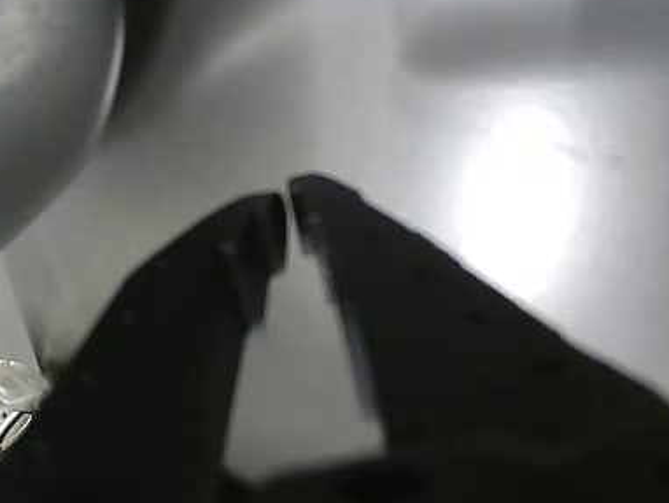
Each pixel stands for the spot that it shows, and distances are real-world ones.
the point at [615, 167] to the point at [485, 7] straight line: 3.6 centimetres.
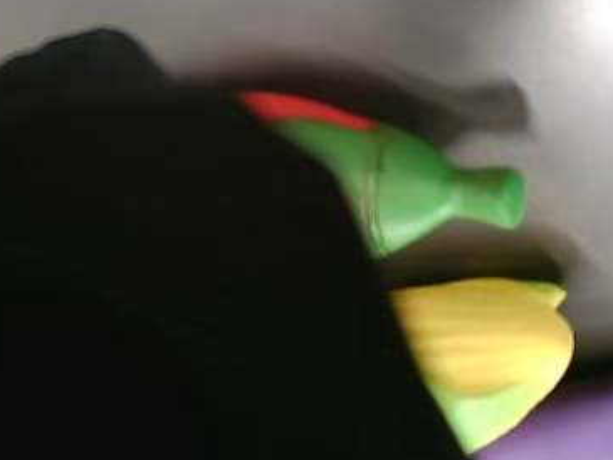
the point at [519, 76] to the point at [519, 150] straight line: 1.8 centimetres.
